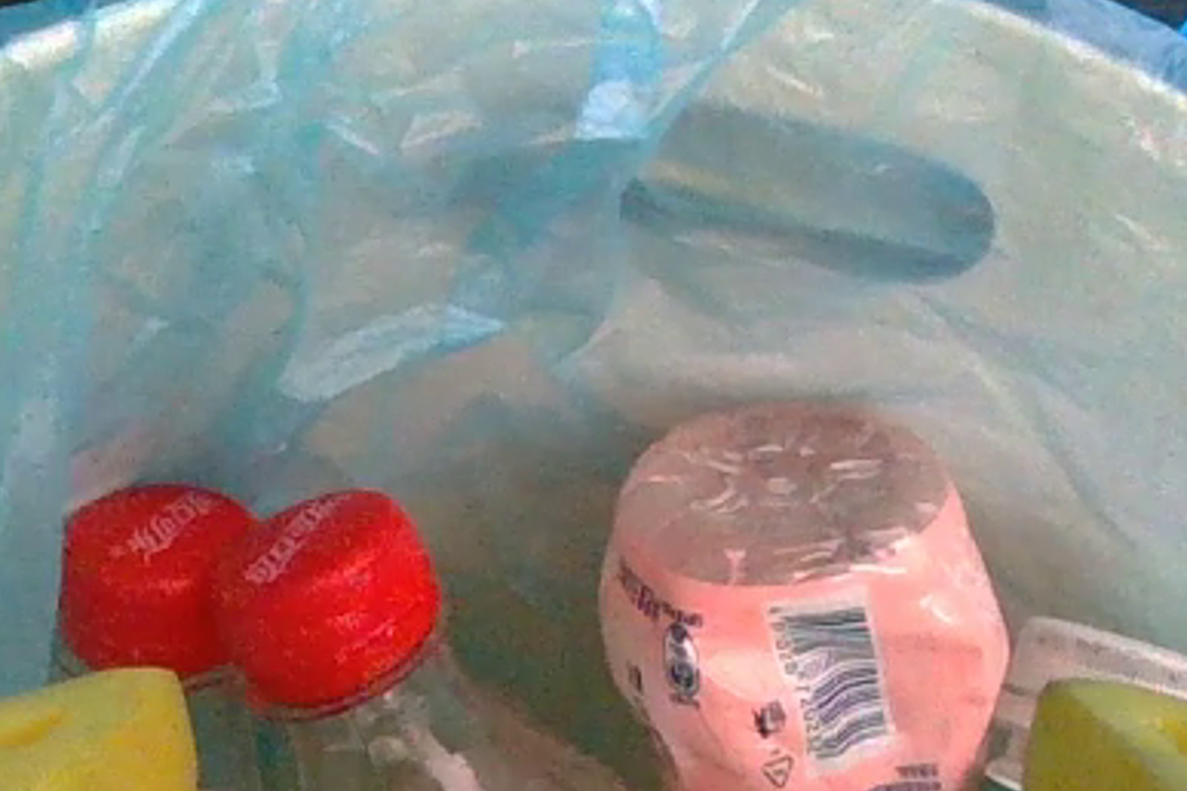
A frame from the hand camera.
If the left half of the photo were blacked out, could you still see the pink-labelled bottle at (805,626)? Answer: Yes.
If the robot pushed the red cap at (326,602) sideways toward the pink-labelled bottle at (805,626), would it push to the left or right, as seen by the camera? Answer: Right.
